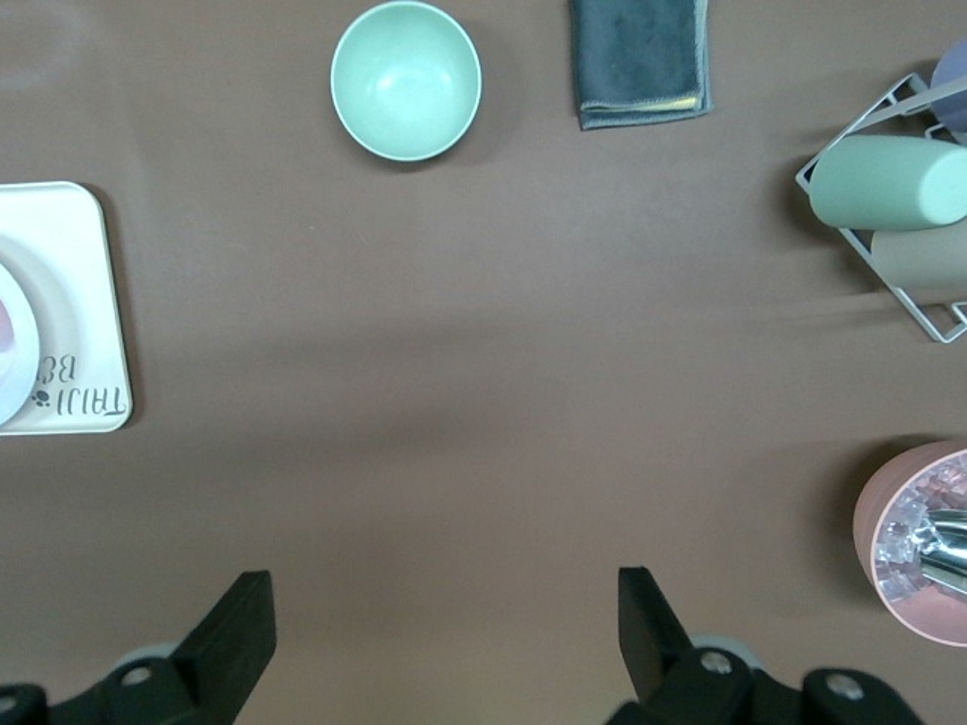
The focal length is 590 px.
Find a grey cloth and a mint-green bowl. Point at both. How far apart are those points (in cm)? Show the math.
Grey cloth: at (639, 49), depth ~ 53.2 cm
Mint-green bowl: at (404, 82), depth ~ 55.3 cm
Gap across the image ~ 22.0 cm
Depth gap = 55.3 - 53.2 = 2.1 cm
Distance = sqrt(gap across the image**2 + depth gap**2) = sqrt(22.0**2 + 2.1**2) = 22.1 cm
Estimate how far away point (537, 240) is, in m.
0.583
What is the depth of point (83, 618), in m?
0.693
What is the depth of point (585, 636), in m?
0.660
